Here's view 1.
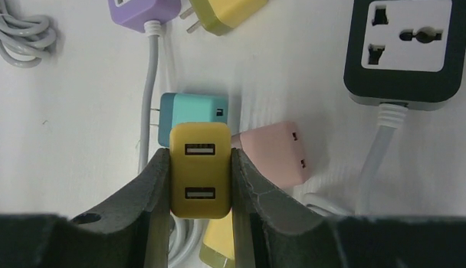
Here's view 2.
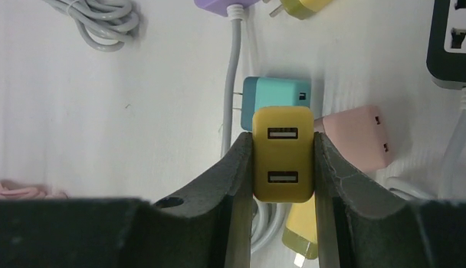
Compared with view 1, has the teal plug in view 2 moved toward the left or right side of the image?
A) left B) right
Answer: B) right
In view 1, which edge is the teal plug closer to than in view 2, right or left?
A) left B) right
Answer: A) left
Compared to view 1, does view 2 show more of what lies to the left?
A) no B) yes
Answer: B) yes
